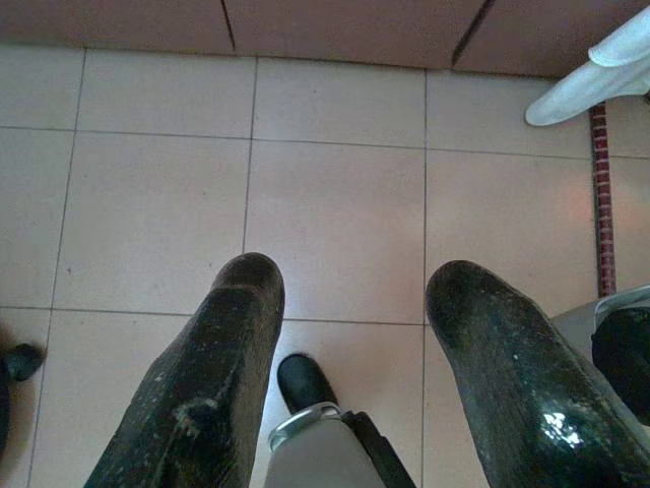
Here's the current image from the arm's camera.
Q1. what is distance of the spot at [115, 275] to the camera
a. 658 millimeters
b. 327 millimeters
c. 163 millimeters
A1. a.

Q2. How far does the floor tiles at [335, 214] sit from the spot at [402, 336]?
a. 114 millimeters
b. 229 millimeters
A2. b.

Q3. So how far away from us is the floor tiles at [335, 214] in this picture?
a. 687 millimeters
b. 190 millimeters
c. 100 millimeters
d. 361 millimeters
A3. a.

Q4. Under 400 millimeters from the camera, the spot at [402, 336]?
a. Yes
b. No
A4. b.

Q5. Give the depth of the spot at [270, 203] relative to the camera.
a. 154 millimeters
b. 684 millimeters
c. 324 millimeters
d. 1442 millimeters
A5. b.

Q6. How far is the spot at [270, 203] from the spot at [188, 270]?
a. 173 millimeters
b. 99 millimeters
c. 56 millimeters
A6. a.

